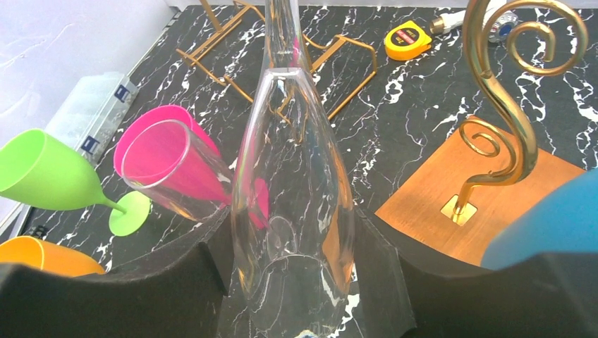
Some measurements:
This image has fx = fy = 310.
pixel <439, 201>/pixel <179, 32> closer to camera: Pixel <439, 201>.
closest to lens, pixel <109, 145> or pixel <202, 212>: Pixel <202, 212>.
measured distance pixel <109, 145> to pixel <7, 222>: 23.4 cm.
pixel <7, 222> range from camera: 56.1 cm.
pixel <369, 243> z-depth: 10.6 cm.
